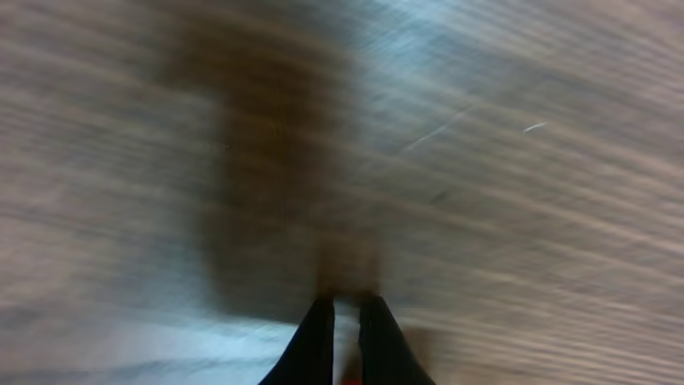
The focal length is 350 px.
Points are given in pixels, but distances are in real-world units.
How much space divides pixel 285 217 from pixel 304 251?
1.1cm

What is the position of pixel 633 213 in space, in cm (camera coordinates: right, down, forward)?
(8.3, 0.6, 9.8)

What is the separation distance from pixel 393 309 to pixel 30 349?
0.316ft

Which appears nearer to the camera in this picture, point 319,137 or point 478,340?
point 319,137

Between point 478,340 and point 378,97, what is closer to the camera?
point 378,97

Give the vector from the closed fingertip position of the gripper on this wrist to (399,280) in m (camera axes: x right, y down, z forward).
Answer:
(0.016, -0.010, 0.000)

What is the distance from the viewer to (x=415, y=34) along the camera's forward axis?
0.08 metres

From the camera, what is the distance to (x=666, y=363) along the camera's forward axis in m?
0.12

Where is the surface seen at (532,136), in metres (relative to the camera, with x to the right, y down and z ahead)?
(0.048, -0.014, 0.088)

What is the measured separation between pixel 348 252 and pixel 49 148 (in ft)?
0.24

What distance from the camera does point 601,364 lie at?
0.12m

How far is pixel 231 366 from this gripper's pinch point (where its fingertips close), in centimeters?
3.5

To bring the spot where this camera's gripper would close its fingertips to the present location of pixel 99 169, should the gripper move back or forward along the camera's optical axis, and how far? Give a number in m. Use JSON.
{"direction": "back", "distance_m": 0.017}

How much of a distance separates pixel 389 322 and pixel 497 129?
0.05 meters

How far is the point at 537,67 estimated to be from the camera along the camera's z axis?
0.270 feet

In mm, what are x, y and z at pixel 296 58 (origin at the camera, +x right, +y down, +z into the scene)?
(-10, -30, 76)

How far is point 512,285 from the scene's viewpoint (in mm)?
101

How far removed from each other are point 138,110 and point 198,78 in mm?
15

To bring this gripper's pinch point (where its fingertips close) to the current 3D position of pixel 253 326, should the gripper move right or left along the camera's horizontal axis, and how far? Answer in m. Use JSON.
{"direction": "left", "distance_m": 0.024}

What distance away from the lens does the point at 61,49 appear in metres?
0.07

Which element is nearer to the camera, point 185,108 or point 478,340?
point 185,108

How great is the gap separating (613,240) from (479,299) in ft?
0.14

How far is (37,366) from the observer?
0.09 m

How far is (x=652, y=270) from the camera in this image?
0.10 metres

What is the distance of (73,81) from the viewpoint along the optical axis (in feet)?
0.24
